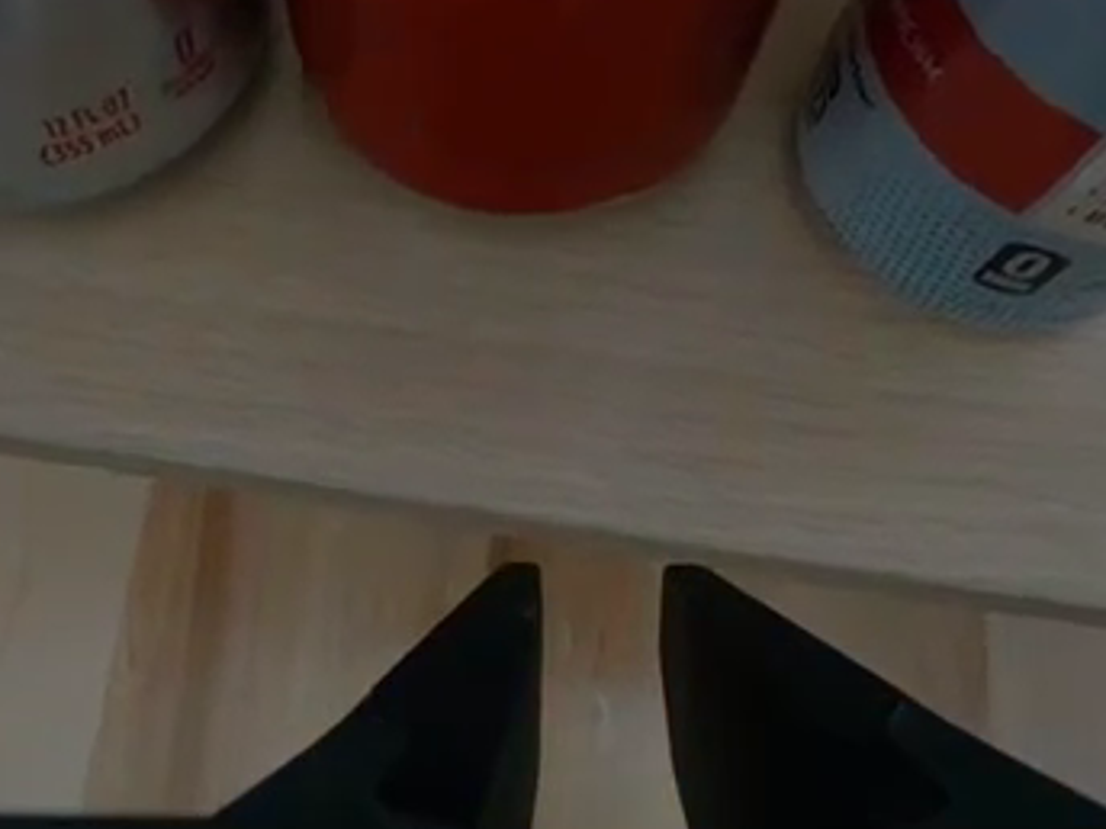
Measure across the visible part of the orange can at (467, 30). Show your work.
Physical size ≈ 5.6 cm
Edge pixels: (294, 30), (763, 30)
Size in pixels = 763 − 294 = 469 px
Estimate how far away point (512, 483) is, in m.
0.14
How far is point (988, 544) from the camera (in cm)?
14.0
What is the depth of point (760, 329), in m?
0.15
